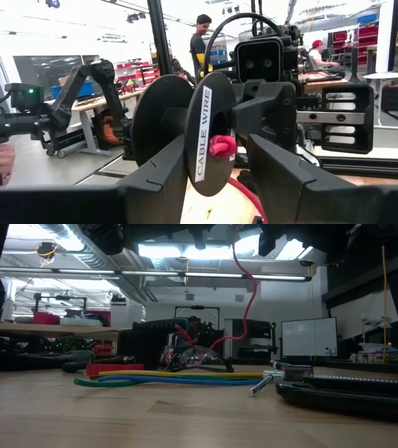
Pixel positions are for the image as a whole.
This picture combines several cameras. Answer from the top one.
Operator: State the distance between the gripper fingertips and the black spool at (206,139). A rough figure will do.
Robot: 0.01 meters
